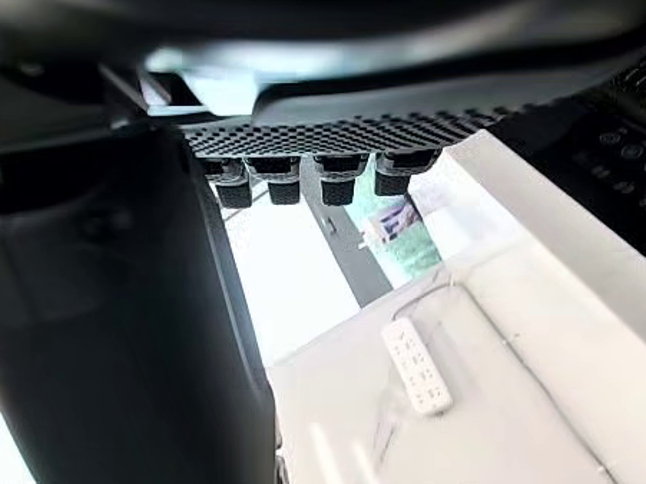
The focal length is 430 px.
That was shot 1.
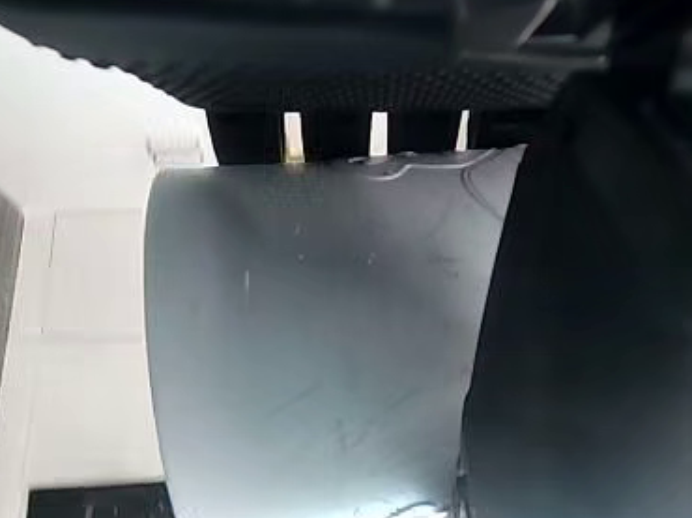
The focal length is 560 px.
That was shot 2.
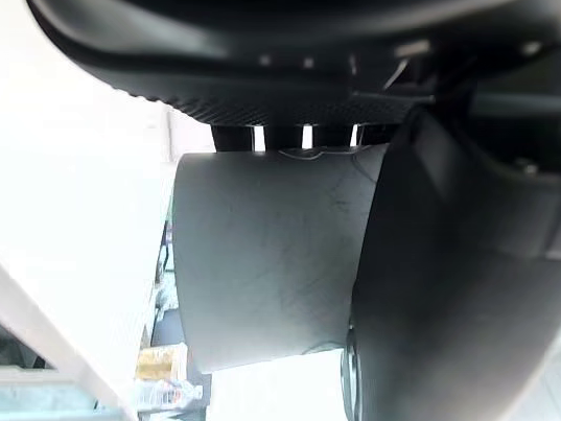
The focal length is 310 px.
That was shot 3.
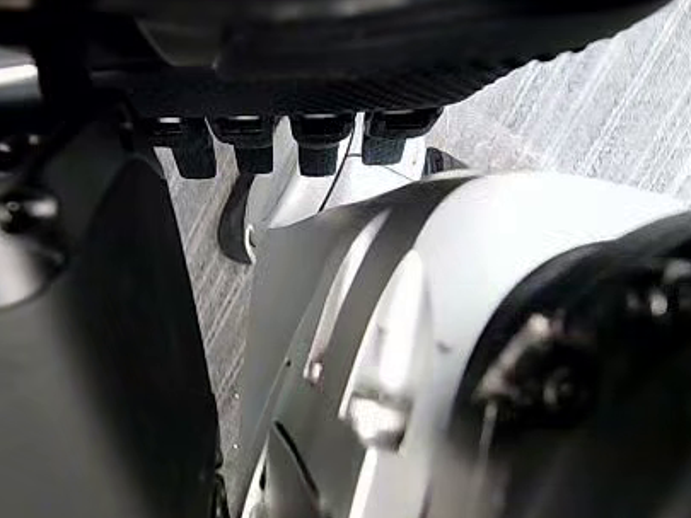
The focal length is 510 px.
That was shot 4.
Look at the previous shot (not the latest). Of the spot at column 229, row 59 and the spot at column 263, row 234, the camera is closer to the spot at column 229, row 59.
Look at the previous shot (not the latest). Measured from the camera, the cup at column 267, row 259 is 3.3 inches away.
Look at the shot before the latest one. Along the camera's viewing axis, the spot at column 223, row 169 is 3.8 inches out.
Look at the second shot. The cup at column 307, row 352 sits 3.1 inches from the camera.
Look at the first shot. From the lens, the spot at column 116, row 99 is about 2.0 inches away.
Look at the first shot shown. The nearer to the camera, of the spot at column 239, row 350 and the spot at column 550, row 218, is the spot at column 239, row 350.
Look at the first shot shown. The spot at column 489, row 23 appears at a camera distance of 1.9 inches.
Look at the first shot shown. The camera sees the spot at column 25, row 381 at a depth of 1.8 inches.
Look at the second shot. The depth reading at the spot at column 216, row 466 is 3.2 inches.
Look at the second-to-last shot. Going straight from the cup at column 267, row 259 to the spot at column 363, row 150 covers 1.9 inches.
